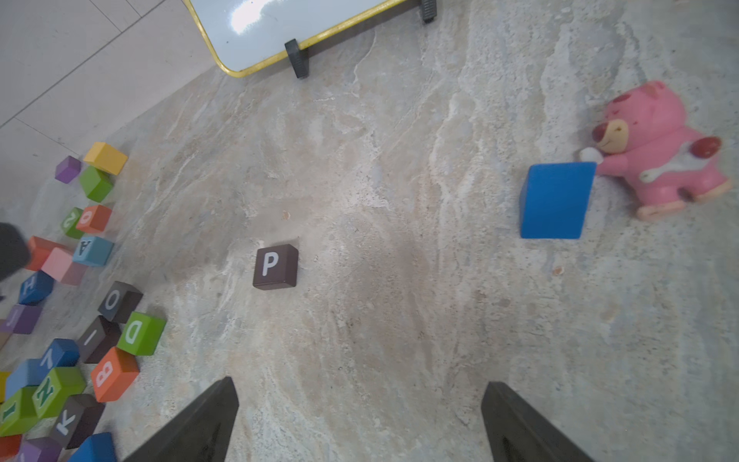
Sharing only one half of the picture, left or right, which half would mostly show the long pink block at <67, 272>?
Left.
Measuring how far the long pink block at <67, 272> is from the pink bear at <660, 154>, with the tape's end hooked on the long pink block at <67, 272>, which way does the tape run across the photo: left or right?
Right.
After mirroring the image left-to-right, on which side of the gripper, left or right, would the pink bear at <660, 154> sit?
Left.
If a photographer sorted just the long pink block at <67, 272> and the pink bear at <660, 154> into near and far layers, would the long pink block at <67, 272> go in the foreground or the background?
The background.
